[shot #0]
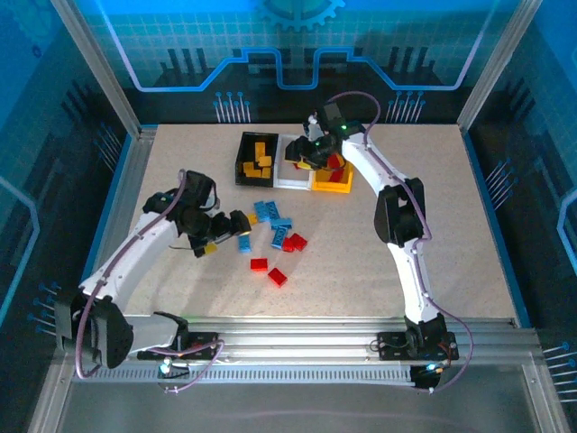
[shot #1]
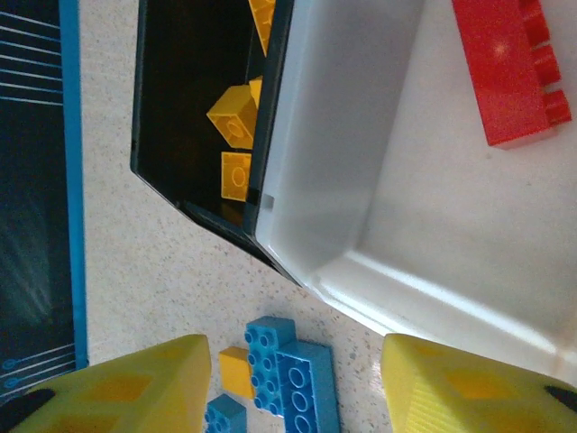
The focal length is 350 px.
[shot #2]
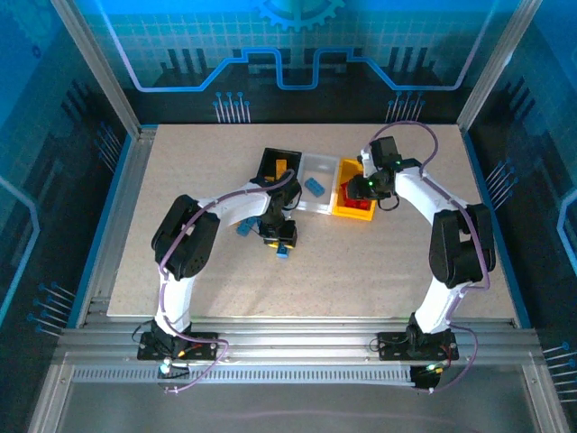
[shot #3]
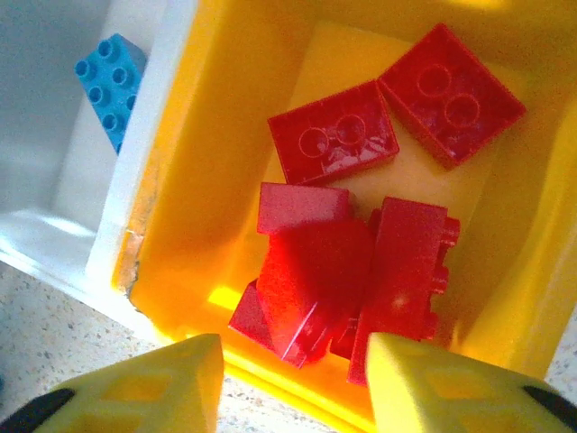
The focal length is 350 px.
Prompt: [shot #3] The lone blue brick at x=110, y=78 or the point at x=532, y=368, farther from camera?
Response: the lone blue brick at x=110, y=78

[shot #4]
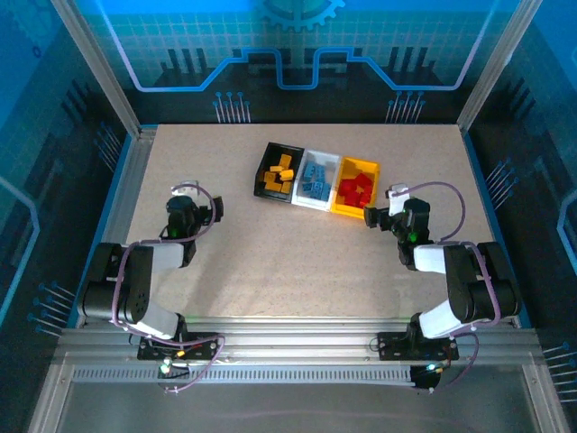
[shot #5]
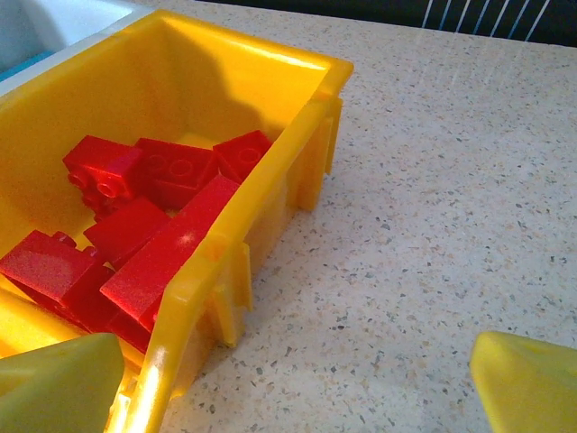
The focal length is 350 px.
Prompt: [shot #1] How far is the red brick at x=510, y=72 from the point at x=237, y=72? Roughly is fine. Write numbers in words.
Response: one hundred sixty-five millimetres

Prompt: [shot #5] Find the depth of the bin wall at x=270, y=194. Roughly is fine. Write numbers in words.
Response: one hundred twenty-two millimetres

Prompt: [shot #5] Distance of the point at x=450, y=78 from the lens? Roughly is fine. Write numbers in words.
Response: three hundred sixteen millimetres

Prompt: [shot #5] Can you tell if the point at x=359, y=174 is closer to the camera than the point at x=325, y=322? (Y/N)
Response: N

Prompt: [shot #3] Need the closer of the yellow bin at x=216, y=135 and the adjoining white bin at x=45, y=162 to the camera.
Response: the yellow bin

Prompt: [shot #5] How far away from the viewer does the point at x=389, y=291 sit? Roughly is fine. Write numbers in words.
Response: one hundred eighty-three millimetres

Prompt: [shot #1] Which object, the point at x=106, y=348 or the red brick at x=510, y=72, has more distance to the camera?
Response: the point at x=106, y=348

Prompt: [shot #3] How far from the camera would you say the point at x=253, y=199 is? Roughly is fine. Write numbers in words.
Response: one hundred seventy-four millimetres

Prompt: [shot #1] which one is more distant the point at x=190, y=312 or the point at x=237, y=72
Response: the point at x=190, y=312

